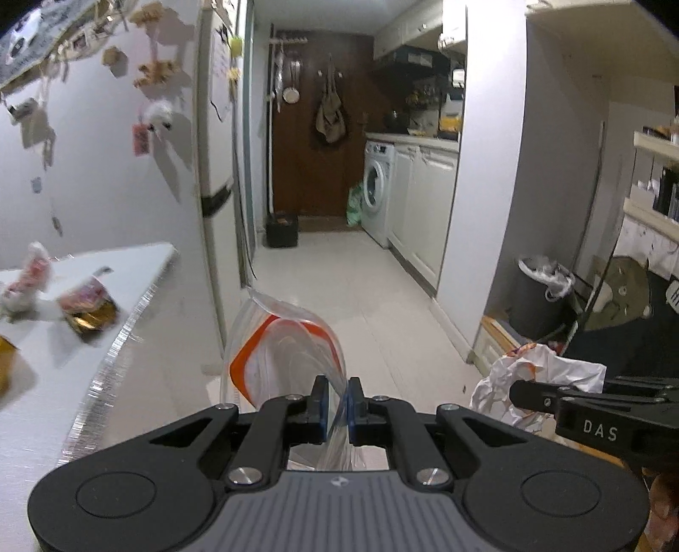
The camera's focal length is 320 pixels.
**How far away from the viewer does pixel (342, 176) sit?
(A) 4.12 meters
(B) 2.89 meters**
(B)

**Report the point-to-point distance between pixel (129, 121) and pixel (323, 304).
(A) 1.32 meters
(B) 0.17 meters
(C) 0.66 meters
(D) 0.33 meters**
(A)

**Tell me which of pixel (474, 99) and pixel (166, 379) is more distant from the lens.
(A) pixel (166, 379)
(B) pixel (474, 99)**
(B)

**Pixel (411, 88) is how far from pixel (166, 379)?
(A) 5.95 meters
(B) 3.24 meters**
(B)

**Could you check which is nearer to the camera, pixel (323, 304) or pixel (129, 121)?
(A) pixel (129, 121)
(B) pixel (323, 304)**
(A)

